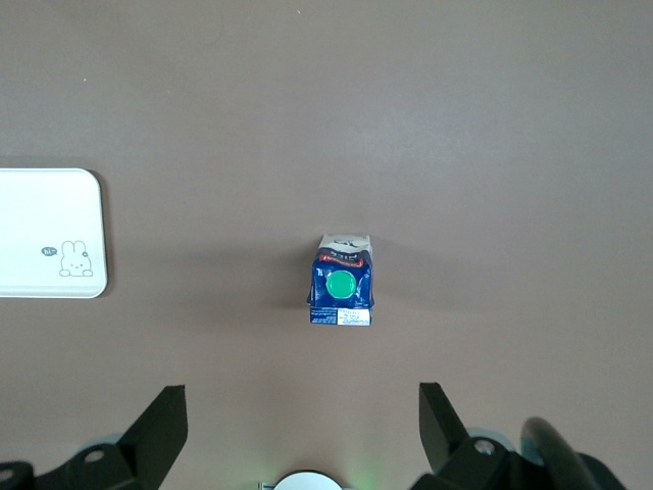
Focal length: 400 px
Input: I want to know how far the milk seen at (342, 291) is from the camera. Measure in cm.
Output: 45.4 cm
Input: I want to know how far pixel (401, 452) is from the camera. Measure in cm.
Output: 71.2 cm
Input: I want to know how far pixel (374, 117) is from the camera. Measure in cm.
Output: 62.3 cm
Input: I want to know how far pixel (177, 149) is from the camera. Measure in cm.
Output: 64.5 cm
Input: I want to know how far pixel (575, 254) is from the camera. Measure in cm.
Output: 64.1 cm
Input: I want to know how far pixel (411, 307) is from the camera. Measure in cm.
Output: 66.8 cm
